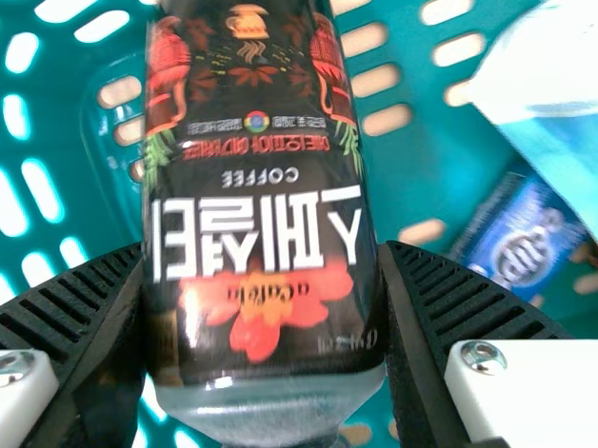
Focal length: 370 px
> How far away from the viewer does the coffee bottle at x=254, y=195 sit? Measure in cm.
About 8.7cm.
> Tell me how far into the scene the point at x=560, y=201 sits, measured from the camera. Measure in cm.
Its depth is about 14.7cm.
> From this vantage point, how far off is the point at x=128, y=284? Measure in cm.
It's roughly 9.5cm from the lens.
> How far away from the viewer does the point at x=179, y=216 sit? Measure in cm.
8.8cm from the camera.
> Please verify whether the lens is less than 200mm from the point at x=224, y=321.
yes
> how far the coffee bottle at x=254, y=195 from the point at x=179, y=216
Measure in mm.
Looks like 19mm.
